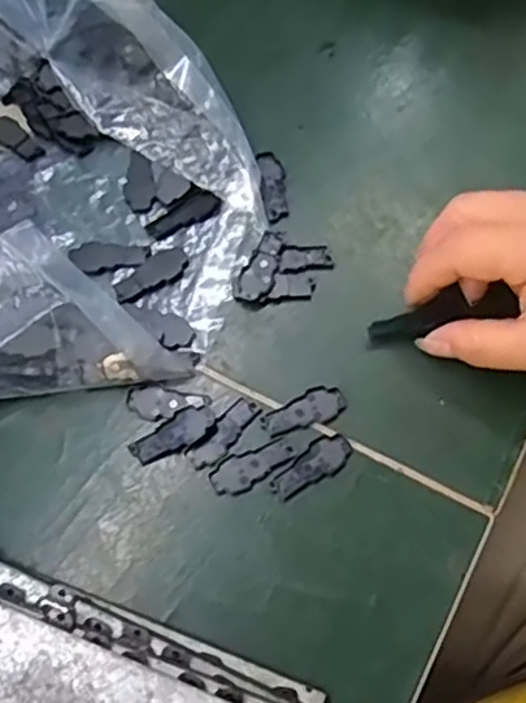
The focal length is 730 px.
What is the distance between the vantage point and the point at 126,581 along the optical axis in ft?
1.000

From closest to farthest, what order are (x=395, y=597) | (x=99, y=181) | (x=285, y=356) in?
(x=395, y=597) → (x=285, y=356) → (x=99, y=181)

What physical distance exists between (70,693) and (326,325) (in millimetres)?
188

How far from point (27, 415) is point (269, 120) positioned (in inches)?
7.75

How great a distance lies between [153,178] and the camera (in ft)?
1.252

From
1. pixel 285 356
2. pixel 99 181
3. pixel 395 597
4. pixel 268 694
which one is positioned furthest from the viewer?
pixel 99 181

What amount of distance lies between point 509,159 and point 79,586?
0.955 ft

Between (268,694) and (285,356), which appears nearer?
(268,694)

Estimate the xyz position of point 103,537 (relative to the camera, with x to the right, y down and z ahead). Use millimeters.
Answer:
(-68, 80, 312)

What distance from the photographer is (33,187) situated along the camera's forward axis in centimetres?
38.4

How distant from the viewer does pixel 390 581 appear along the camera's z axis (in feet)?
0.980

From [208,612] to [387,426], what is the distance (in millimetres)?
111

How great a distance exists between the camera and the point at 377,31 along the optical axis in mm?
413

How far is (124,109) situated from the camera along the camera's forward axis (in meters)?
0.373

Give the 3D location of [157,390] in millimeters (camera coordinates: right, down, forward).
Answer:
(-48, 18, 337)

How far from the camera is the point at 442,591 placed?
0.297 meters

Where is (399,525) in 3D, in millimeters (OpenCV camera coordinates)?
(59, 75, 308)

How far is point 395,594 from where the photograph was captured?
0.297 metres

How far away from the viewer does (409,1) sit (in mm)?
417

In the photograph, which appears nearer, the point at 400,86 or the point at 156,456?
the point at 156,456

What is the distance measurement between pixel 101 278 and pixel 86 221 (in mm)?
35

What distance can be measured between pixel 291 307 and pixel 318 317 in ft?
0.046

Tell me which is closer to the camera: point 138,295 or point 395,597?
point 395,597
